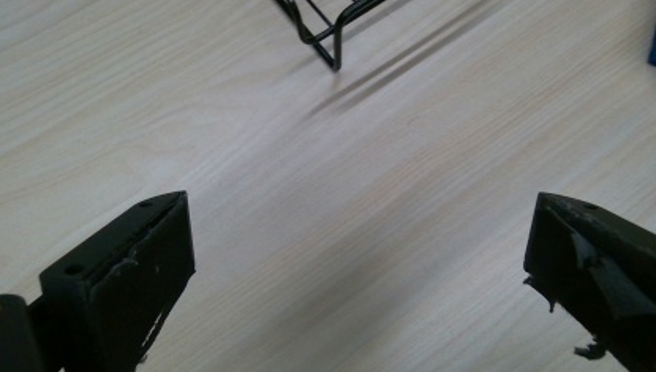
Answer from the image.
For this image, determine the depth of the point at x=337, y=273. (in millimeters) Somewhere near 162 mm.
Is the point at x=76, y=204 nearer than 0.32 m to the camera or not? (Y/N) Y
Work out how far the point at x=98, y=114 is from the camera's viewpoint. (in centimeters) That's 18.4 cm.
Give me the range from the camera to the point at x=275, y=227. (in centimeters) Roughly 16.7 cm from the viewpoint.
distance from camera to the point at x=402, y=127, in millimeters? The camera is 182 mm from the point at x=402, y=127.
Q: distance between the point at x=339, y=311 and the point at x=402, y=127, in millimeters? Roughly 98 mm.
